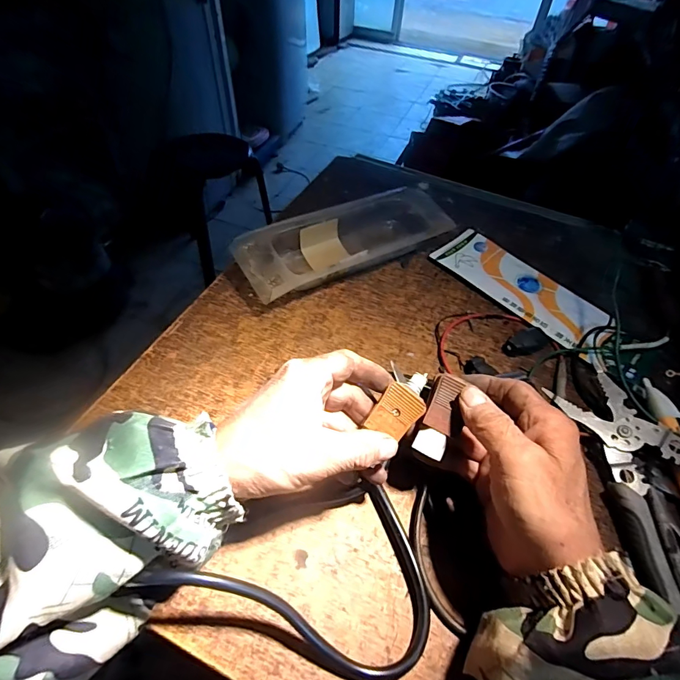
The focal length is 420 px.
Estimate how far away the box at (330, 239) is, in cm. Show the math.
Edge pixels: (243, 273), (437, 204)
Physical size ≈ 23.6 cm
Size in the image = √((437 - 243)² + (273 - 204)²) = 206 px
Depth = focal length · physical size / size in the image = 420 · 23.6 / 206 = 48.1 cm
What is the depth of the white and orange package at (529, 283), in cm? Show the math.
Edge pixels: (447, 243), (587, 332)
Physical size ≈ 19.0 cm
Size in the image = √((587 - 447)² + (332 - 243)²) = 166 px
Depth = focal length · physical size / size in the image = 420 · 19.0 / 166 = 48.1 cm
